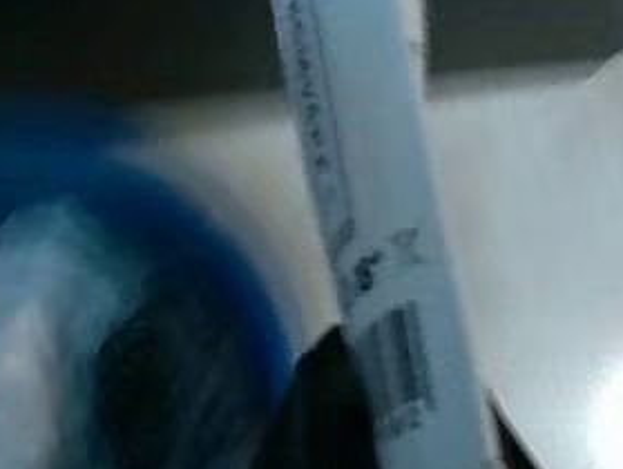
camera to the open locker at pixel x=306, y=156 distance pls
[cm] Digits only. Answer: No open locker in this image.
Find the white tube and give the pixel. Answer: x=347, y=90
